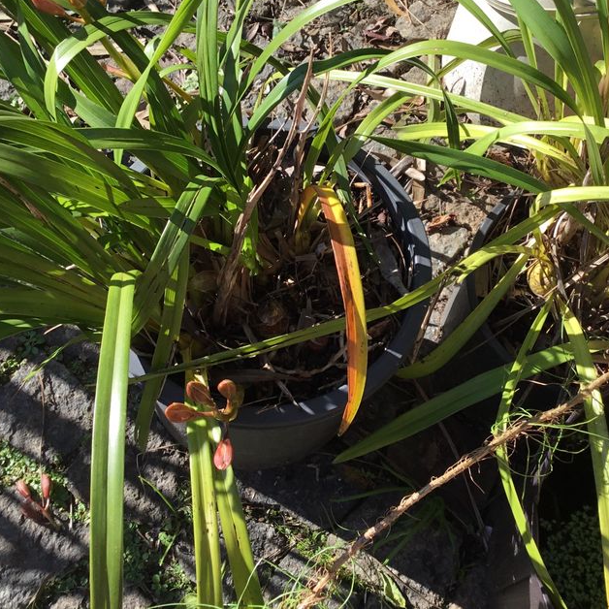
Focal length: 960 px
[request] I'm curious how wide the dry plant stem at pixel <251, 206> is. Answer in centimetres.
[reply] 0.8cm
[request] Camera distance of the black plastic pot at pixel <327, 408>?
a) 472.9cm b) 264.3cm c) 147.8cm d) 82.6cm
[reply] d
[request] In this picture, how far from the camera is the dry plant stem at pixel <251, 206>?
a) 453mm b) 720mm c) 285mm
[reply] b
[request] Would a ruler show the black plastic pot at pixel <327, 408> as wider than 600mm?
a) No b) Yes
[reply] a
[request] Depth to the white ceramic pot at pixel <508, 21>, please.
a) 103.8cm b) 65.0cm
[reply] a
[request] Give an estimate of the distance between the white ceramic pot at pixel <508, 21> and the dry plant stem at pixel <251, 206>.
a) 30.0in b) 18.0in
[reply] b
